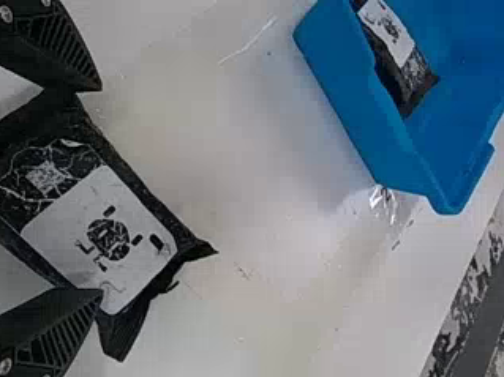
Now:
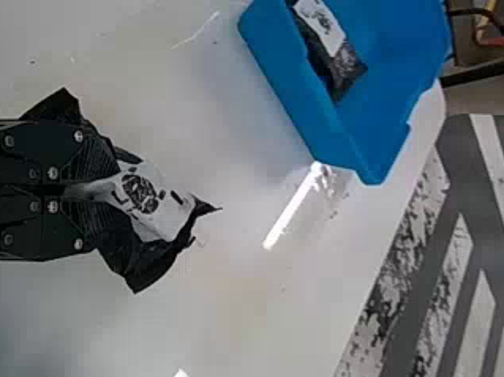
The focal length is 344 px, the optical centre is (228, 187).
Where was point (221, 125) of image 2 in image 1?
[273, 143]
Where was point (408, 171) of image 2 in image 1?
[485, 195]
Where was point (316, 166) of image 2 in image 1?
[377, 189]
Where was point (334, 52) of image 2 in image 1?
[402, 62]
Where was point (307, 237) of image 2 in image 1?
[365, 270]
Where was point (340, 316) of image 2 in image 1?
[402, 363]
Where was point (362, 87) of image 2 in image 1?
[431, 101]
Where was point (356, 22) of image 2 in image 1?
[426, 29]
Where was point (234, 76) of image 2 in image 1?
[288, 89]
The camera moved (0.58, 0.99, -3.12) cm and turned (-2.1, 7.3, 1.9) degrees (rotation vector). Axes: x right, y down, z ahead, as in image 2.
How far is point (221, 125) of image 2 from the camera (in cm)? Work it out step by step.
Match in image 1: (273, 143)
Lens distortion: small
Corrected for the turn = (273, 143) rotated by (2.1, -7.3, -1.9) degrees = (227, 130)
Shift in x = 227 - 221 = 6 px, too small to triangulate
Estimated depth ≈ 32.3 cm
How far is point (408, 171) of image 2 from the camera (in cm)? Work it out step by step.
Match in image 1: (485, 195)
Lens distortion: small
Corrected for the turn = (485, 195) rotated by (2.1, -7.3, -1.9) degrees = (422, 175)
Shift in x = 422 - 408 = 14 px
Pixels from centre = 422 - 228 = 194 px
Depth = (focal length · move right - pixels from centre · move ahead) / shift = (344 · 0.58 - 194 · (-3.12)) / 14 = (199.52 - (-605.28)) / 14 = 804.8 / 14 = 57.5 cm
